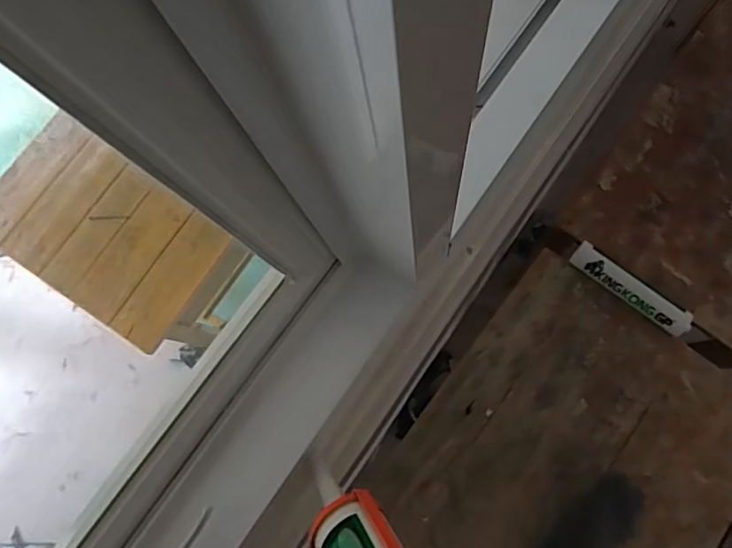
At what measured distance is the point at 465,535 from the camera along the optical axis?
869mm

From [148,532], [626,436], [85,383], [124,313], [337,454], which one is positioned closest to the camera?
[148,532]

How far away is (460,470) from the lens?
89.0cm

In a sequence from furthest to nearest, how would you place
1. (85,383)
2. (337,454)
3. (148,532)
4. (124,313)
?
(85,383) > (124,313) > (337,454) > (148,532)

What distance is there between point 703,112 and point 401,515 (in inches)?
34.63

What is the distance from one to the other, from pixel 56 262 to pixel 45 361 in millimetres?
780

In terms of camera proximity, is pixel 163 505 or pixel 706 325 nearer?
pixel 163 505

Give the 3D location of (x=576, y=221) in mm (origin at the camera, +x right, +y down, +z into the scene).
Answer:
(375, -93, 941)

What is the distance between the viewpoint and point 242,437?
416 millimetres

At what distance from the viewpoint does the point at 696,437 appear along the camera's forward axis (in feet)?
2.797

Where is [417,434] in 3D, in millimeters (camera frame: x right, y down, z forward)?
(87, 260, 910)

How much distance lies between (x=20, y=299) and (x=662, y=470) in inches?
66.73

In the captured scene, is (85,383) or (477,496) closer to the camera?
(477,496)

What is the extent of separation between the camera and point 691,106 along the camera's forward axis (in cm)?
94.6

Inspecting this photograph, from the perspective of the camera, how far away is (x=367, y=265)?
42.5 cm

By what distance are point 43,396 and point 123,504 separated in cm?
147.2

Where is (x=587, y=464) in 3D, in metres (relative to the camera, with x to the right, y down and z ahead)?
(0.353, 0.300, 0.860)

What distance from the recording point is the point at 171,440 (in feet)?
1.272

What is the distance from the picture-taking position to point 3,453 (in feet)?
5.374

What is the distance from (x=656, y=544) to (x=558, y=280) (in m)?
0.421

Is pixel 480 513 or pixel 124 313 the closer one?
pixel 480 513

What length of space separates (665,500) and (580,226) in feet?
1.490

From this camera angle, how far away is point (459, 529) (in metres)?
0.872
